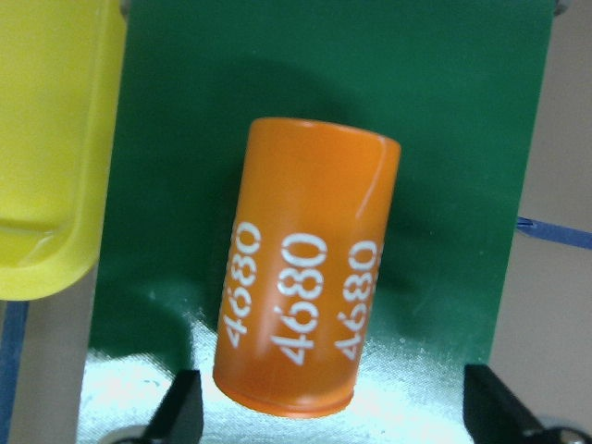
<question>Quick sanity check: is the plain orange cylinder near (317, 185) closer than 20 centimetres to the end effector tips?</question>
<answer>yes</answer>
